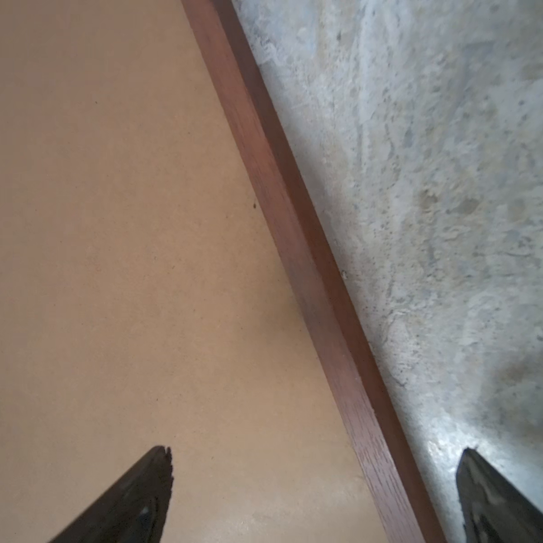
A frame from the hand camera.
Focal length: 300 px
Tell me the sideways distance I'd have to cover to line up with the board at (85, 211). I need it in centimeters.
left: 14.4 centimeters
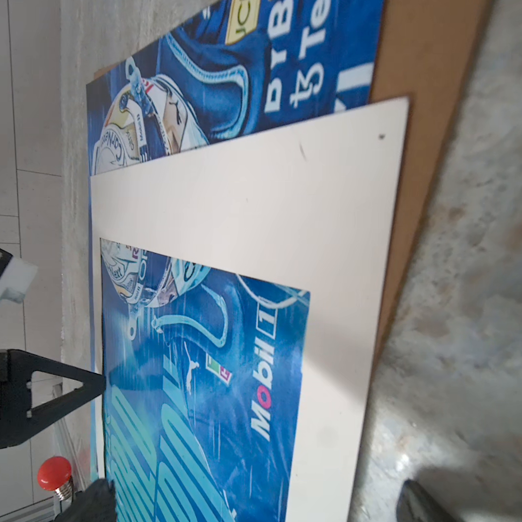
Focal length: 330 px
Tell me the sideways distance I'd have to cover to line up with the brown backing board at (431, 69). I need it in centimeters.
right: 4.3 centimeters
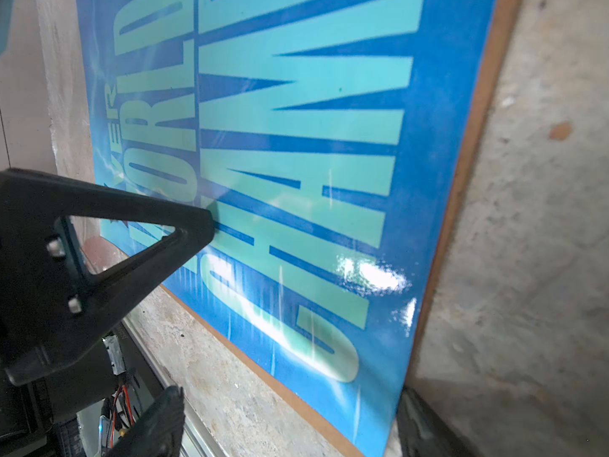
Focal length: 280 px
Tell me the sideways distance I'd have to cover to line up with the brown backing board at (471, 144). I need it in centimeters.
right: 4.5 centimeters
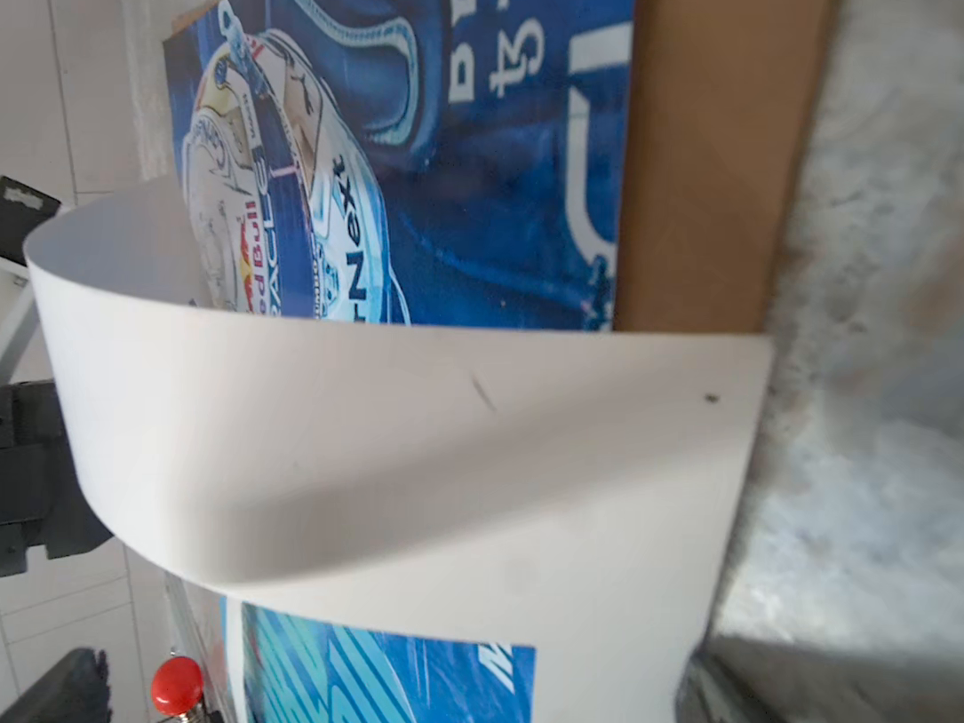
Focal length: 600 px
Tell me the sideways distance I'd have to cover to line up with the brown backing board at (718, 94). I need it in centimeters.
right: 4.2 centimeters
